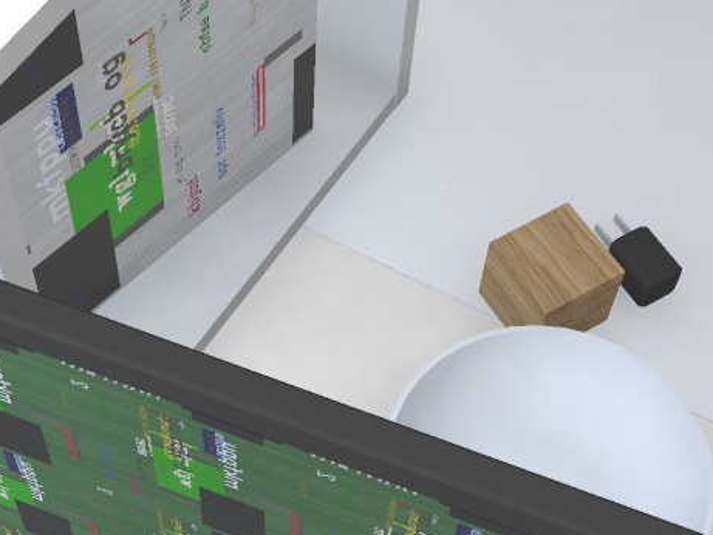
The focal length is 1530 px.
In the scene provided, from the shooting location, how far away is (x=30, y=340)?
0.943 ft

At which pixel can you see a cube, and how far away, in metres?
[551,274], 0.772 metres

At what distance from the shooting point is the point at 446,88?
2.932 ft

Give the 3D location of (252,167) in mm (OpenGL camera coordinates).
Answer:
(-56, 54, -826)

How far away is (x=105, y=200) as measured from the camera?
725 millimetres

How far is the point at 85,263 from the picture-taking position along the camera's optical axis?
0.748m

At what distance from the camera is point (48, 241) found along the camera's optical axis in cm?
70.8

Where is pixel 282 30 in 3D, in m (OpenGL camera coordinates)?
(-0.037, 0.117, -0.755)

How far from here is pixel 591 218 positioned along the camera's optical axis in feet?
2.789

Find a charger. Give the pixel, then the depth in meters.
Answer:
(642,263), 0.805 meters

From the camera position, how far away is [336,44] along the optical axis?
0.869m

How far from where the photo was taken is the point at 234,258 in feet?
2.655
